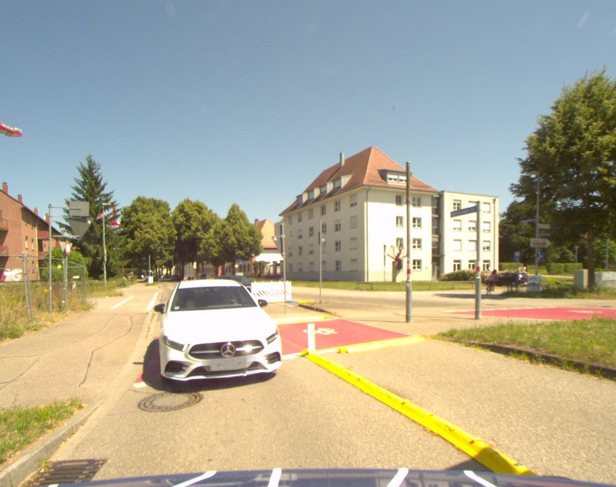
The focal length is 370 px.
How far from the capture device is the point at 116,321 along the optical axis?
1181cm

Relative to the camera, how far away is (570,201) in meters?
23.1

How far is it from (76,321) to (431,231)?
45774mm

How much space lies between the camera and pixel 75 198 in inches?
1910

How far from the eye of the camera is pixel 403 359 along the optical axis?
269 inches

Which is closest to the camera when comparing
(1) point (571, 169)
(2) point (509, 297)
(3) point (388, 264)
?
(1) point (571, 169)

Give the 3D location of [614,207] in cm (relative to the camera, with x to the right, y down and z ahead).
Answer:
(1631, -178, 2182)

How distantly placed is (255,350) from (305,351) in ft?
9.91

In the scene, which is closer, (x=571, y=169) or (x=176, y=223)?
(x=571, y=169)

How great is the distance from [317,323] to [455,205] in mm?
46209

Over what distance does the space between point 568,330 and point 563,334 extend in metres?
0.91

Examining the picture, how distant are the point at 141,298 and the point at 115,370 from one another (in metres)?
21.7

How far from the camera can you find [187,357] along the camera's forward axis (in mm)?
4571

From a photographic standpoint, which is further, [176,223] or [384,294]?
[176,223]

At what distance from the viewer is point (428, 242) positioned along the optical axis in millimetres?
50411

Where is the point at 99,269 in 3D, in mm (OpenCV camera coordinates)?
(-28861, 3533, 49297)

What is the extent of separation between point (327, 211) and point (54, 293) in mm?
44760

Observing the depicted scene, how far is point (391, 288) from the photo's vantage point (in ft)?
107

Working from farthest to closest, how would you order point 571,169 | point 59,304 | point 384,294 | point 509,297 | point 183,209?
point 183,209, point 384,294, point 509,297, point 571,169, point 59,304

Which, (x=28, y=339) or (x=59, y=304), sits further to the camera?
(x=59, y=304)

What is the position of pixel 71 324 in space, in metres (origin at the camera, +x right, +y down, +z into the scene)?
(-7.45, 2.54, 10.95)

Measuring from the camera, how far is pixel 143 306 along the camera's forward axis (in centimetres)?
1914

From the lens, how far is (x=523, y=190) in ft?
76.9
